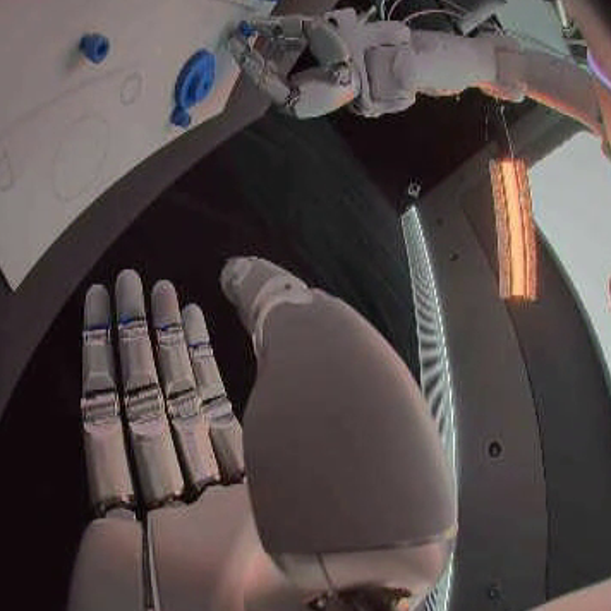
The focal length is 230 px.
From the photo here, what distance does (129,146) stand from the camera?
177 mm

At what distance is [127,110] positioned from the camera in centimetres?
14.3

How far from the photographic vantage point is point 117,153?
16.4 centimetres

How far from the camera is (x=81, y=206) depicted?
147 mm

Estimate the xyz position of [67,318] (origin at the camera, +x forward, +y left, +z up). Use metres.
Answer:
(0.186, 0.288, -0.001)

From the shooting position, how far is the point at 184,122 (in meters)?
0.230

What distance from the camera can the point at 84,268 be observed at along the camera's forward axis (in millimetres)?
209

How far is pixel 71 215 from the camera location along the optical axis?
13.7 cm

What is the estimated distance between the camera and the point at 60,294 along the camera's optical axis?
175 millimetres

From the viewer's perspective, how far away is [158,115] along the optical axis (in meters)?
0.194
